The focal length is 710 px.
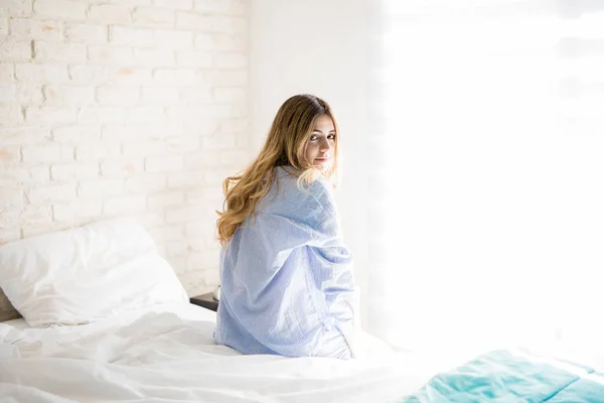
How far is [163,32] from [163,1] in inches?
5.5

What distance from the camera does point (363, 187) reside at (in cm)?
331

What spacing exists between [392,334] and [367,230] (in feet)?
1.61

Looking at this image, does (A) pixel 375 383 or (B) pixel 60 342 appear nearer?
(A) pixel 375 383

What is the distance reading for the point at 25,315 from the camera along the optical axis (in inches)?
105

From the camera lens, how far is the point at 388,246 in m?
3.21

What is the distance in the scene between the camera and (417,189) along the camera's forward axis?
121 inches

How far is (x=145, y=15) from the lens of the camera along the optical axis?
10.3 ft

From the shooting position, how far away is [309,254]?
218 centimetres

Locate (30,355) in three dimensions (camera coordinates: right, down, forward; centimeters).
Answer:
(-80, 45, 209)

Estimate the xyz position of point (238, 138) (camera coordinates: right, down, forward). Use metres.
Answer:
(-0.33, -0.32, 3.64)

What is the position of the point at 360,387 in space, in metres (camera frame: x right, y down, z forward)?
(0.15, 0.47, 1.79)

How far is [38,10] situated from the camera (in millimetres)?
2803

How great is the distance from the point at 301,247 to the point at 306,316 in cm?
21

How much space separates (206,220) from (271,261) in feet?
4.79

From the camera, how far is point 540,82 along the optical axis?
104 inches

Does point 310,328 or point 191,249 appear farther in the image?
point 191,249

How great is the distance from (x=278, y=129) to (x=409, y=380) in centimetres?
89

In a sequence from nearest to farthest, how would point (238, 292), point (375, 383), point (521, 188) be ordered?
point (375, 383), point (238, 292), point (521, 188)

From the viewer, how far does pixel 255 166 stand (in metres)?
2.26

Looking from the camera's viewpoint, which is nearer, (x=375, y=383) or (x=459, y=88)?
(x=375, y=383)

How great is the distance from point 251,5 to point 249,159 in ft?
2.60

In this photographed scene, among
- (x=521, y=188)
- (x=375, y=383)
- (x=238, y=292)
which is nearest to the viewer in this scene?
(x=375, y=383)
